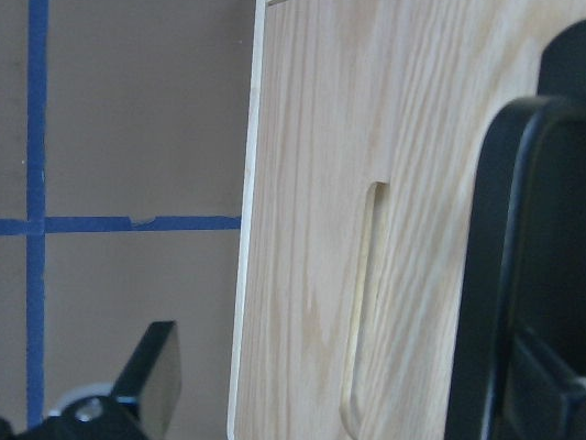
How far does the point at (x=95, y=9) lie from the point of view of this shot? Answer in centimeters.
I'd estimate 29.3 centimeters.
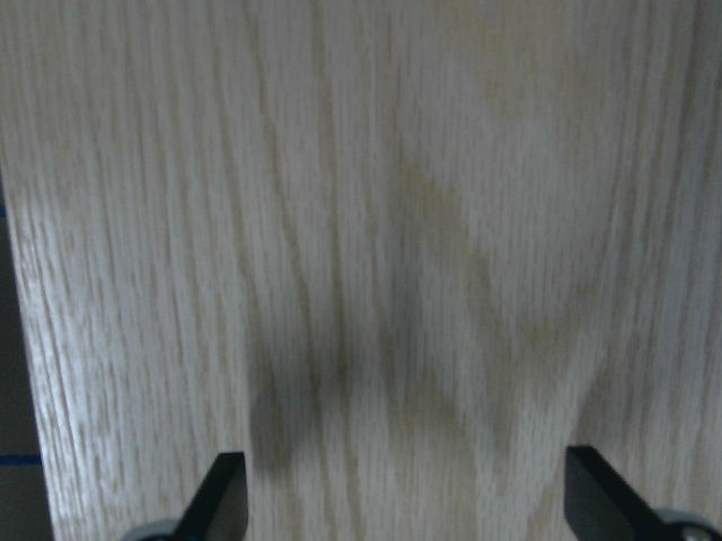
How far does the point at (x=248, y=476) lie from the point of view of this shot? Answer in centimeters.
I'd estimate 16.8 centimeters.
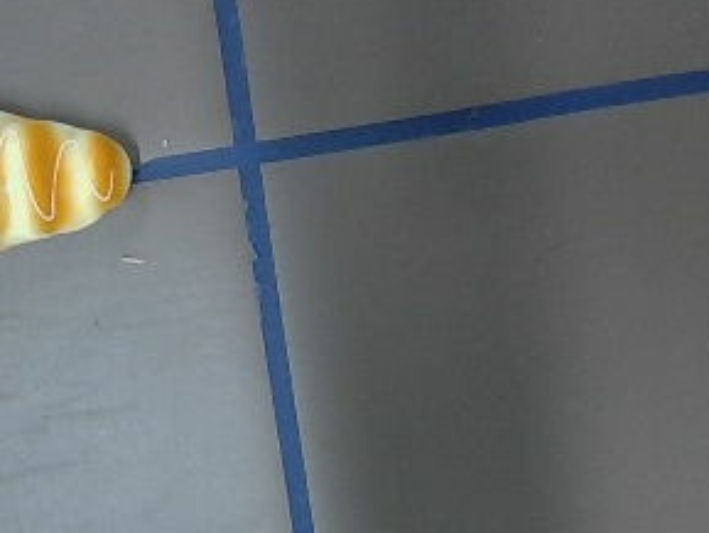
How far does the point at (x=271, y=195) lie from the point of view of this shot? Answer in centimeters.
I'd estimate 50.8 centimeters.
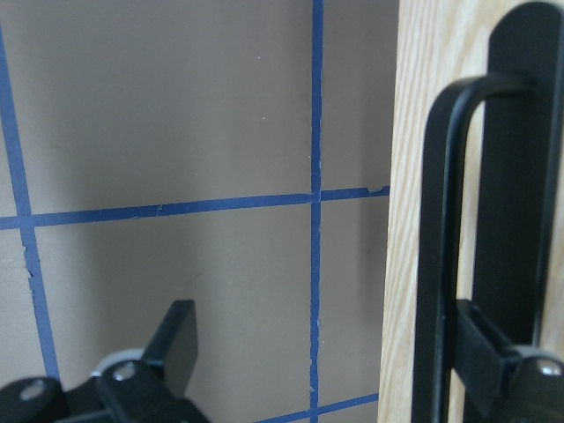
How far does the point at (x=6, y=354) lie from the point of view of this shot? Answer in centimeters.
I'd estimate 33.7 centimeters.
